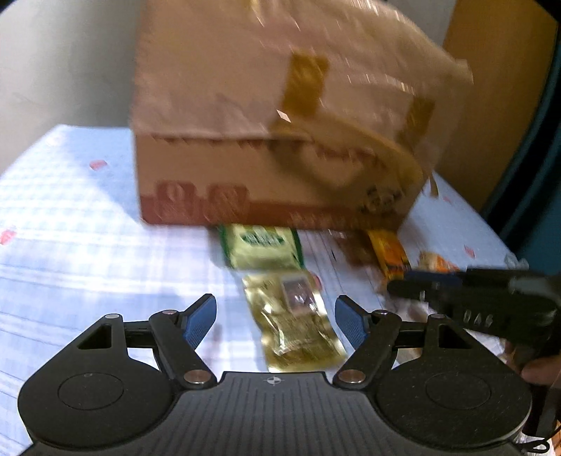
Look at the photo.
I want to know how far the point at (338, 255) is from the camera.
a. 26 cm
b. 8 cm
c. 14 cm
a
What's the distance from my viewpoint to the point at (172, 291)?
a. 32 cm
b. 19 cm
b
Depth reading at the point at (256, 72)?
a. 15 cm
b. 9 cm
a
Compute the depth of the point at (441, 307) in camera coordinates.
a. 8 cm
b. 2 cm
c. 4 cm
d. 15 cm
d
